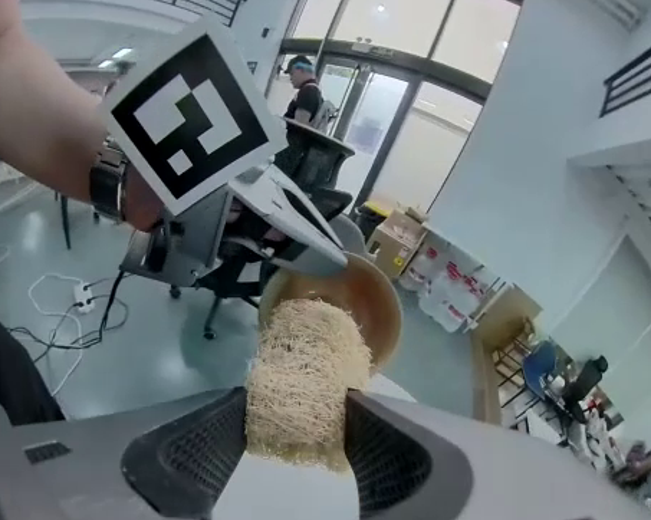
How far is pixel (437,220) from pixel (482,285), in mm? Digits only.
952

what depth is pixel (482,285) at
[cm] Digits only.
228.2

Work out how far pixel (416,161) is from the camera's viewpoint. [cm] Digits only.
284.0

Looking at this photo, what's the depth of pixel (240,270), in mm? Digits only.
854

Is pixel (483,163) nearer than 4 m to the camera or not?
Yep.

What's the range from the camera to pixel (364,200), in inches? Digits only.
129.2

